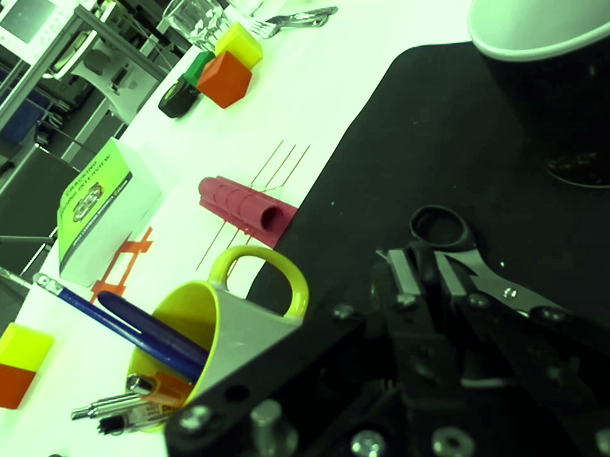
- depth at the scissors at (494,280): 10 inches
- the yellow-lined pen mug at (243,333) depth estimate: 10 inches
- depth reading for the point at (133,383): 8 inches
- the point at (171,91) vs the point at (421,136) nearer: the point at (421,136)
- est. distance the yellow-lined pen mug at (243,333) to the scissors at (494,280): 5 inches
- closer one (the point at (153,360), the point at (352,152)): the point at (153,360)
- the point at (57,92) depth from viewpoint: 200 inches
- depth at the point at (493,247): 10 inches
